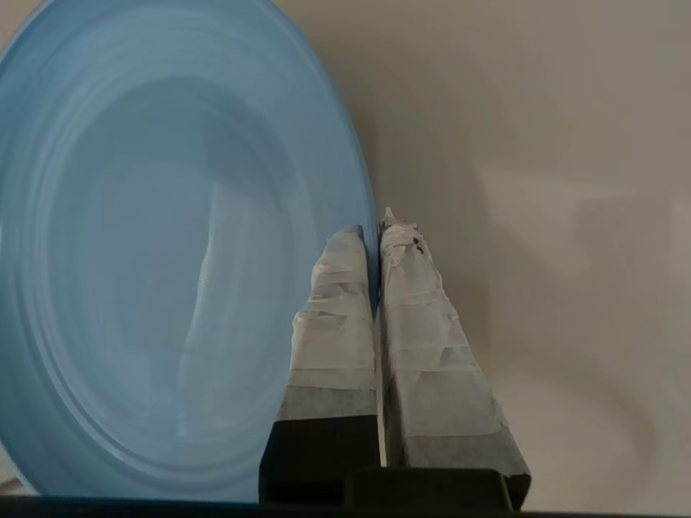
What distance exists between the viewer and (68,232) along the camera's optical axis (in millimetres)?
206

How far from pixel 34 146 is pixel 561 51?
0.21 metres

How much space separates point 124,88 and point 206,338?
4.23 inches

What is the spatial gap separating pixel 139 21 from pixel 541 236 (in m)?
0.17

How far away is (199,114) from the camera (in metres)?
0.18

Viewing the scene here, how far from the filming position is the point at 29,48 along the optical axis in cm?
17.4

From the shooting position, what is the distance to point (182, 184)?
0.625ft

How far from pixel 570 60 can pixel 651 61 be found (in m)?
0.02

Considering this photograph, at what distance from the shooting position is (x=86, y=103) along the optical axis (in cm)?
19.0

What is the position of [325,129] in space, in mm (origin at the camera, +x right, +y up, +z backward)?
(-7, 43, -154)

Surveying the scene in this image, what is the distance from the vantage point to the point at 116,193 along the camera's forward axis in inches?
7.86

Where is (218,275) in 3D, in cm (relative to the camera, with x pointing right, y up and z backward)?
(-5.2, -0.7, -18.9)

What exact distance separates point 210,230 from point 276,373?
0.208 feet

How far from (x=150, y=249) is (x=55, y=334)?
6.1 cm

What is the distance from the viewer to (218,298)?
0.623 ft

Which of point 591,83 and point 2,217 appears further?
point 2,217

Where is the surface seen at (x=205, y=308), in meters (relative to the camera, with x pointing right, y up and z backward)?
(-0.059, -0.021, -0.193)

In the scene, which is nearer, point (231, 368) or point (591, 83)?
point (591, 83)

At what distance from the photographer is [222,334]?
0.623ft

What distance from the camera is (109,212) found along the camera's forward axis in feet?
0.66

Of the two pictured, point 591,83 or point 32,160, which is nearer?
point 591,83
